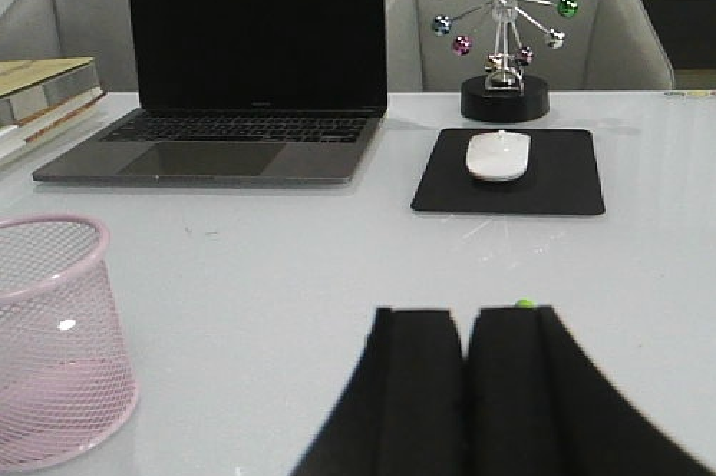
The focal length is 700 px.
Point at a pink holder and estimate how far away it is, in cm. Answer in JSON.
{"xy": [66, 386], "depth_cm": 34.1}
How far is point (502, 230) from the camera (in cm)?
56.0
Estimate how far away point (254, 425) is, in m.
0.372
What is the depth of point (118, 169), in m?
0.669
